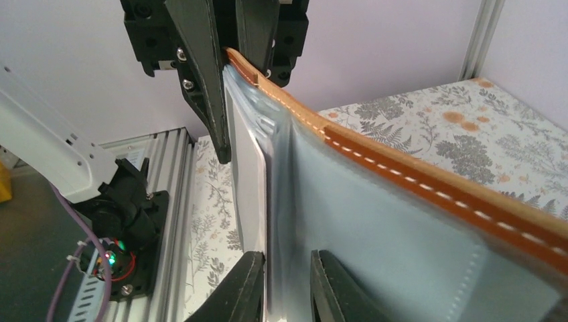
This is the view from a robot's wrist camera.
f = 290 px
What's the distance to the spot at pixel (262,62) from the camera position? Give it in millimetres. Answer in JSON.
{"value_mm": 137}
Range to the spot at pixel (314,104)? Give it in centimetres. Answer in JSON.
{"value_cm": 72.5}
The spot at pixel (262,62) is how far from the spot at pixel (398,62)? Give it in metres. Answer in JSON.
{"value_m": 0.640}
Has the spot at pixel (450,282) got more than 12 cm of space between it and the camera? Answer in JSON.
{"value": false}
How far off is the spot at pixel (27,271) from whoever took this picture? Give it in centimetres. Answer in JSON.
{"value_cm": 46.9}
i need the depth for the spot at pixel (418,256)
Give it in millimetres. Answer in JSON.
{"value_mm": 65}
